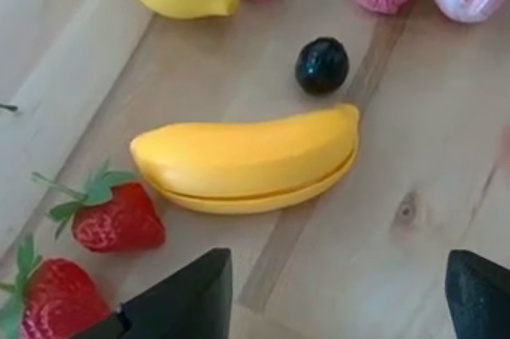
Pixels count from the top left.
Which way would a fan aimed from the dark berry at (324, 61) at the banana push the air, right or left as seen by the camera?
left
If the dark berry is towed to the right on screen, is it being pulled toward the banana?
no
